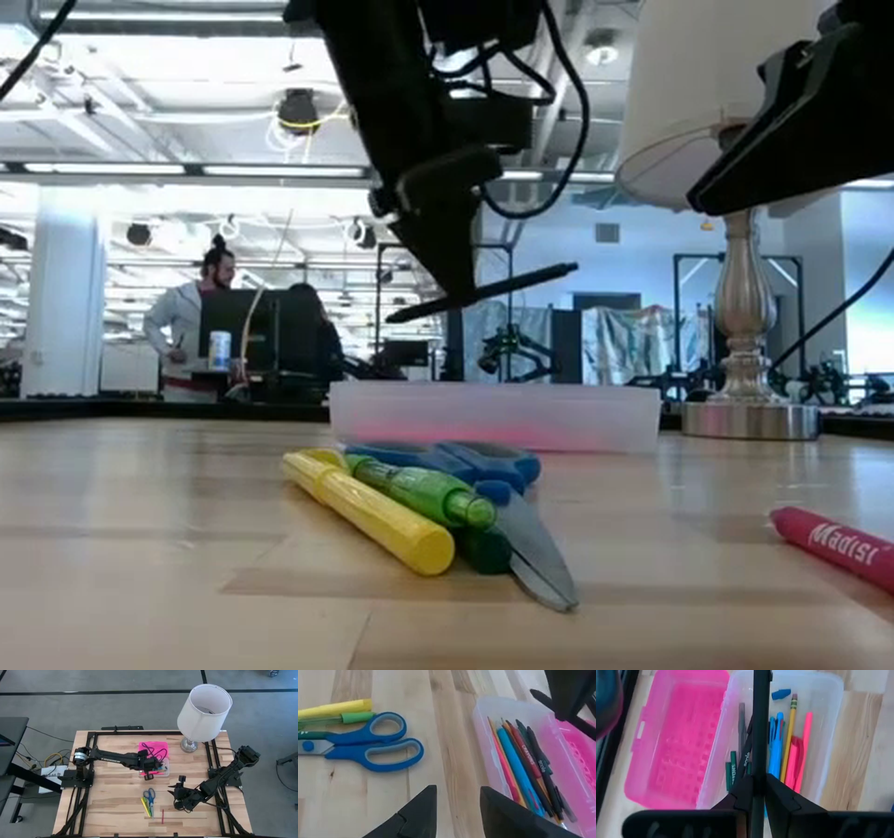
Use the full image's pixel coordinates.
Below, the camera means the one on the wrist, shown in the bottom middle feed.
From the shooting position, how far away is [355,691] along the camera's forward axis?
27.8 cm

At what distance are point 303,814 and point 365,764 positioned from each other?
0.070 metres

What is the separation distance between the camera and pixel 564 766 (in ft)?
1.045

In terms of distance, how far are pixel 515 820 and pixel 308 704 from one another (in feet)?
0.839

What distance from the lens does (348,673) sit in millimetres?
289

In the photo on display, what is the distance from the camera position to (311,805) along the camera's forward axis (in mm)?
189

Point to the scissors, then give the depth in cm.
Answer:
[365, 747], 23.1 cm

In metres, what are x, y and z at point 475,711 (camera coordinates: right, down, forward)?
(0.041, -0.061, 0.321)

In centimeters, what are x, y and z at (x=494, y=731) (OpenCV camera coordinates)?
(6.8, -3.2, 32.5)

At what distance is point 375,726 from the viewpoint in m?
0.255

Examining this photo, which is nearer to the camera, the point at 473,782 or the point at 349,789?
the point at 349,789

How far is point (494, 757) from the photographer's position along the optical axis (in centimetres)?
26.3

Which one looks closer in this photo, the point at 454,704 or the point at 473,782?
the point at 473,782

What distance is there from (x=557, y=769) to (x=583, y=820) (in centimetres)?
7.5

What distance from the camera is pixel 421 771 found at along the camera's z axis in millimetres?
253

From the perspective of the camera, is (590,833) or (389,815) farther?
(590,833)

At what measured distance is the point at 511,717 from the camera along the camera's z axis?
1.164 feet

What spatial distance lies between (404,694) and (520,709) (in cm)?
18.0
